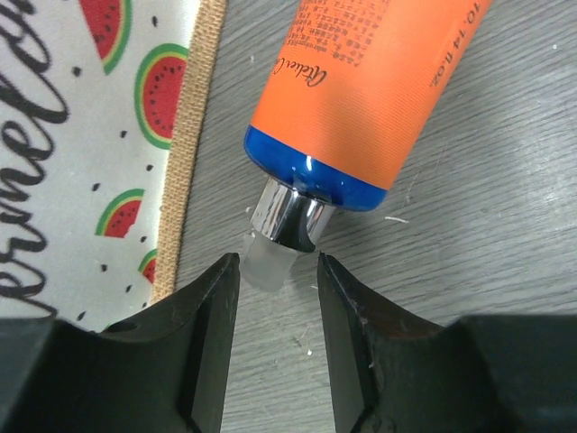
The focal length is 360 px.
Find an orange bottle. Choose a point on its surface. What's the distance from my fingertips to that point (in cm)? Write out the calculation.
Where the fingertips would meet: at (278, 263), depth ≈ 14.9 cm
Orange bottle: at (363, 68), depth ≈ 9.5 cm
Ahead = object depth - fingertip depth = 9.5 - 14.9 = -5.4 cm
Right of the fingertips ≈ 2.4 cm
Down from the fingertips ≈ -5.9 cm
Total distance = sqrt(ahead^2 + right^2 + down^2) = sqrt((-5.4)^2 + 2.4^2 + (-5.9)^2) = 8.4 cm
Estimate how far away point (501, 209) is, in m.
0.14
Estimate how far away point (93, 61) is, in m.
0.12
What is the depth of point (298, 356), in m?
0.17
